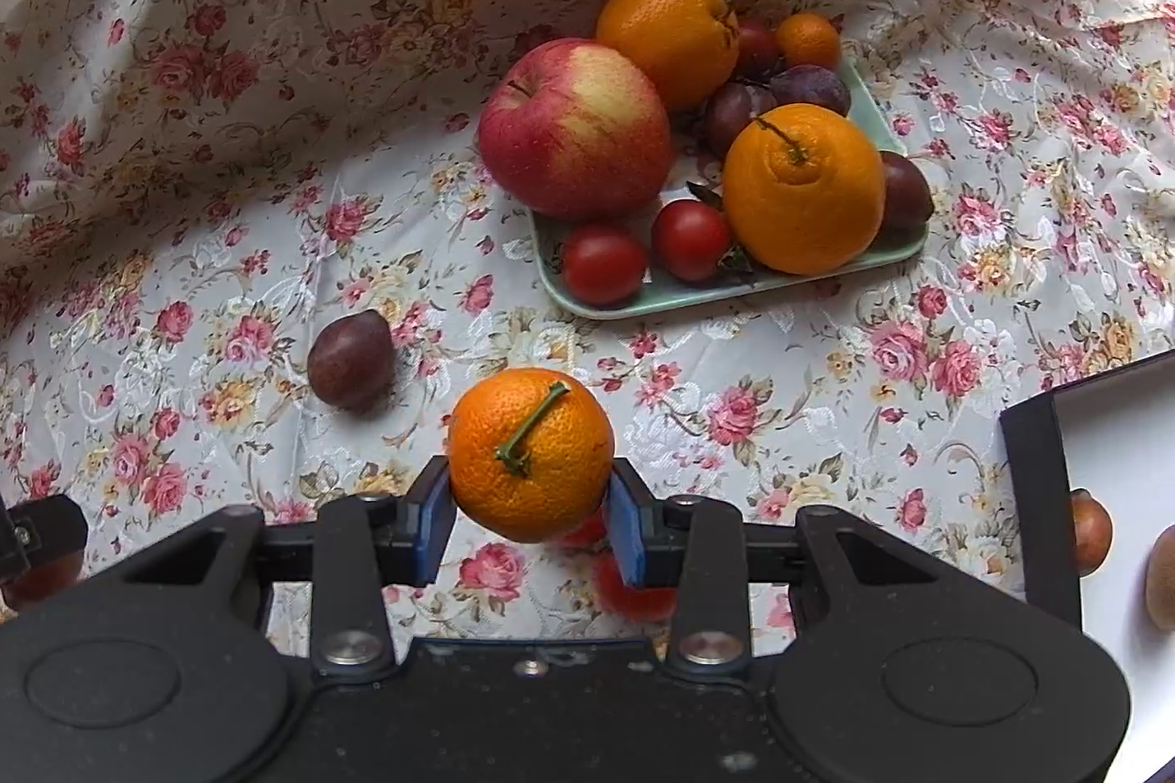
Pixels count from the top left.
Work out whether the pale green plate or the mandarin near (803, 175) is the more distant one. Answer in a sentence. Comparing how far the pale green plate and the mandarin near (803, 175) are from the camera, the farther is the pale green plate.
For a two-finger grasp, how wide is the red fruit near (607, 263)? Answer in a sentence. The red fruit near (607, 263) is approximately 0.033 m in width.
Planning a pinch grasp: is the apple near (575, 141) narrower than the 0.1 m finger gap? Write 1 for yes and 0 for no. 1
